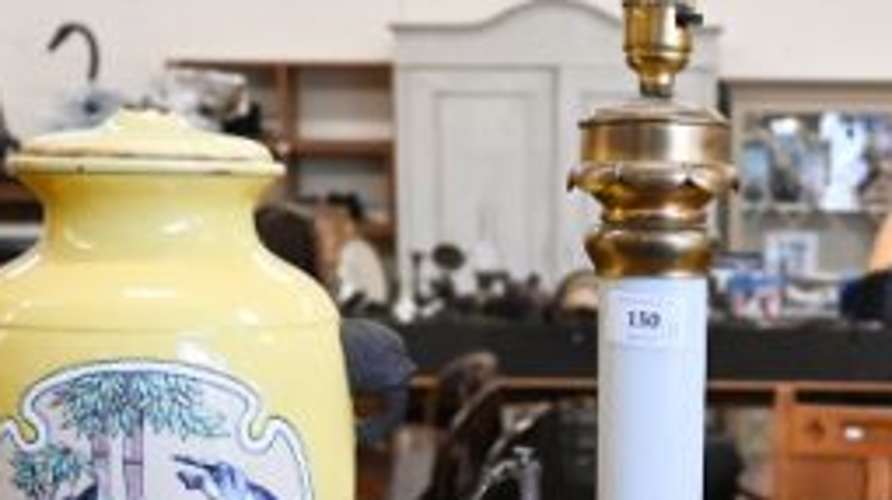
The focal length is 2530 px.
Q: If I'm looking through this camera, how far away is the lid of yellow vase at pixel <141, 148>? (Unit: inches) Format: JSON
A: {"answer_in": 37.5}
